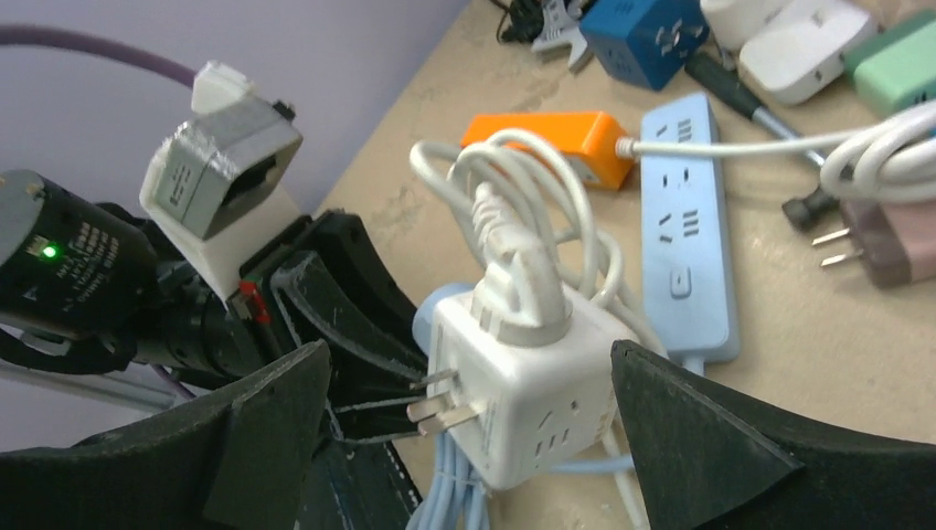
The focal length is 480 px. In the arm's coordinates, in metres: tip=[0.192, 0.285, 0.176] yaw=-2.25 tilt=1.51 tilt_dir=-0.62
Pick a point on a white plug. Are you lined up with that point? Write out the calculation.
White plug: pixel (521, 400)
Spot straight below the gripper: (671, 470)
Offset right in the image ~ 0.005 m (measured parallel to the ground, though from here the point appears left of the landing spot)
Offset up in the image ~ -0.009 m (measured parallel to the ground, though from here the point appears above the landing spot)
Image right, in the arm's axes = (cos(yaw), sin(yaw)) = (cos(-2.25), sin(-2.25)) = (-0.628, -0.778)
Image up, in the arm's axes = (-sin(yaw), cos(yaw)) = (0.778, -0.628)
Move = offset right * image right + offset up * image up = 0.005 * (-0.628, -0.778) + (-0.009) * (0.778, -0.628) = (-0.010, 0.002) m
New position = tip + move = (0.192, 0.285) + (-0.010, 0.002) = (0.182, 0.287) m
Distance to move = sqrt((-0.010)**2 + 0.002**2) = 0.010 m
Lined up (within 0.02 m)? 0.010 < 0.02, so yes
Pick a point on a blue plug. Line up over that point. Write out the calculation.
Blue plug: pixel (645, 33)
Spot straight below the gripper: (671, 470)
Offset right in the image ~ 0.076 m (measured parallel to the ground, though from here the point appears left of the landing spot)
Offset up in the image ~ 0.264 m
Image right, in the arm's axes = (cos(yaw), sin(yaw)) = (cos(-2.25), sin(-2.25)) = (-0.628, -0.778)
Image up, in the arm's axes = (-sin(yaw), cos(yaw)) = (0.778, -0.628)
Move = offset right * image right + offset up * image up = 0.076 * (-0.628, -0.778) + 0.264 * (0.778, -0.628) = (0.158, -0.225) m
New position = tip + move = (0.192, 0.285) + (0.158, -0.225) = (0.350, 0.060) m
Distance to move = sqrt(0.158**2 + (-0.225)**2) = 0.275 m
Already lined up (within 0.02 m)? 0.275 >= 0.02, so no
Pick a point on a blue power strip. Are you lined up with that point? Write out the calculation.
Blue power strip: pixel (690, 304)
Spot straight below the gripper: (671, 470)
Offset right in the image ~ 0.040 m
Offset up in the image ~ 0.070 m
Image right, in the arm's axes = (cos(yaw), sin(yaw)) = (cos(-2.25), sin(-2.25)) = (-0.628, -0.778)
Image up, in the arm's axes = (-sin(yaw), cos(yaw)) = (0.778, -0.628)
Move = offset right * image right + offset up * image up = 0.040 * (-0.628, -0.778) + 0.070 * (0.778, -0.628) = (0.029, -0.075) m
New position = tip + move = (0.192, 0.285) + (0.029, -0.075) = (0.221, 0.210) m
Distance to move = sqrt(0.029**2 + (-0.075)**2) = 0.080 m
Lined up (within 0.02 m)? 0.080 >= 0.02, so no
